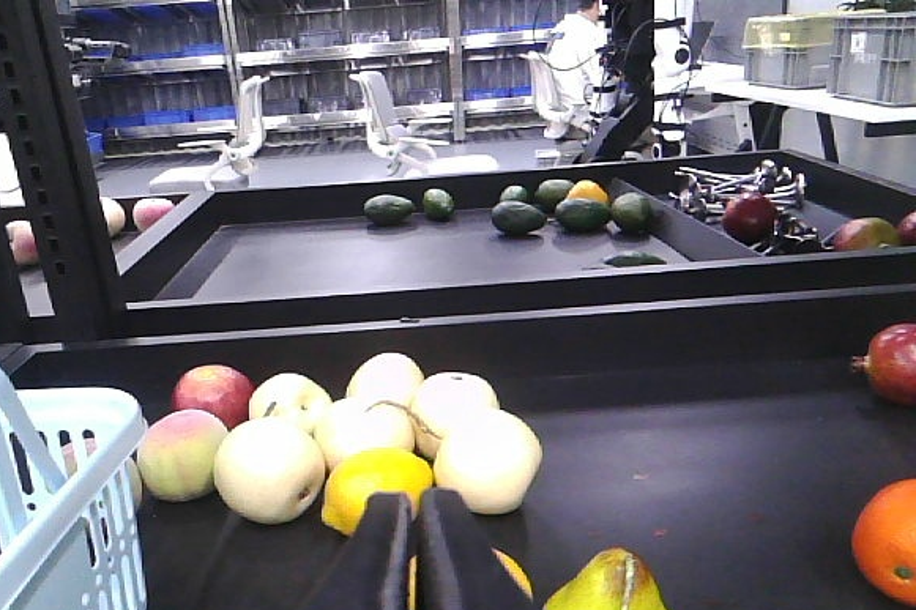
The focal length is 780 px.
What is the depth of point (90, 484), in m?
0.42
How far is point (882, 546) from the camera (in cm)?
47.3
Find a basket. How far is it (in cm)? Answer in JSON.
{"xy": [24, 555], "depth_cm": 35.4}
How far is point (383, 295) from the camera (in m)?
0.92
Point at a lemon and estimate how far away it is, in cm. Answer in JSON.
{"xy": [371, 472], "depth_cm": 58.0}
